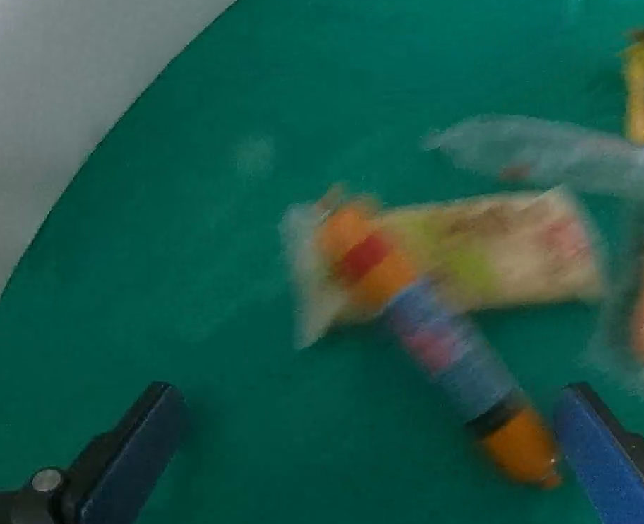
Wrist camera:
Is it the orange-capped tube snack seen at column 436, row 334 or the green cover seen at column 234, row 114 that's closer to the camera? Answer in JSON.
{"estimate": "orange-capped tube snack"}
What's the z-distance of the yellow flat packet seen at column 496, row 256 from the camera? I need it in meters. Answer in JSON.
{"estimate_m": 0.120}
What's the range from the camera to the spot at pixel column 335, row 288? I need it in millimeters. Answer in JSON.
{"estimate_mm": 124}
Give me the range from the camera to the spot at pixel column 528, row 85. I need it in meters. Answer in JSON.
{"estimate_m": 0.175}
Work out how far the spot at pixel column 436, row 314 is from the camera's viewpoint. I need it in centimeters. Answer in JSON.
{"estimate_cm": 11.0}
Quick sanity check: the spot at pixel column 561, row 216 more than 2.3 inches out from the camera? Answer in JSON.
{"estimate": true}
